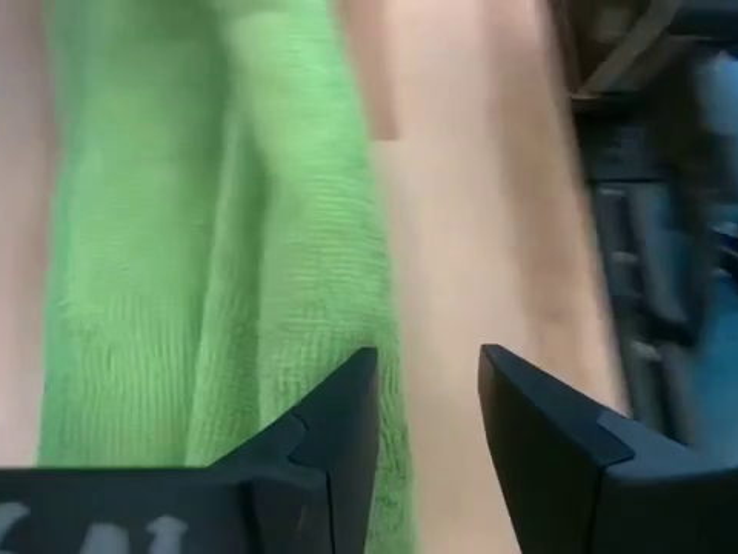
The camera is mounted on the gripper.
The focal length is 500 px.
- I'm wondering how far the surface at (505, 139) is from the surface at (348, 427). (Unit: millimeters) Leave out the unit.
= 117
- How much distance separates the camera from the surface at (405, 76)? (Unit: millimeters) Leave out the unit.
= 160
- Determine the distance from the surface at (317, 370) to the surface at (442, 394). (Unit: millimeters) Leave out the unit.
= 42
- Please report the distance between the lens and the surface at (442, 394). (Unit: millimeters) Leave out the unit.
= 133
- From the camera's point of view, is the surface at (505, 139) or the surface at (317, 370) farther away?
= surface at (505, 139)
- Say the depth of the surface at (717, 402). (Unit: millimeters) Leave out the unit.
= 138
- 140 millimeters — is the surface at (348, 427) closer than that to the camera? Write 1 for yes and 0 for no.
= 1
- Find the distance between the surface at (717, 402) and the surface at (405, 76). (Unit: millimeters) Leave out the unit.
= 135
